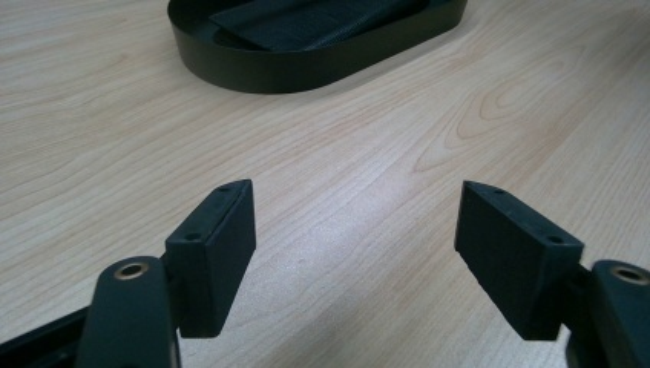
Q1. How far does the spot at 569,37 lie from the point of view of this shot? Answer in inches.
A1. That's 12.4in.

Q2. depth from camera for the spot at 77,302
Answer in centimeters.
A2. 12.9cm.

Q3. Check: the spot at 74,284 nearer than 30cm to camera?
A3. yep

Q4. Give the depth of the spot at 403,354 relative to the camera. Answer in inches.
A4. Somewhere near 4.9in.

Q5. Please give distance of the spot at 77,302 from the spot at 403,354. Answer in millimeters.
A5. Somewhere around 128mm.

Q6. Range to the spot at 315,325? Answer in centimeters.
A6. Approximately 12.9cm.

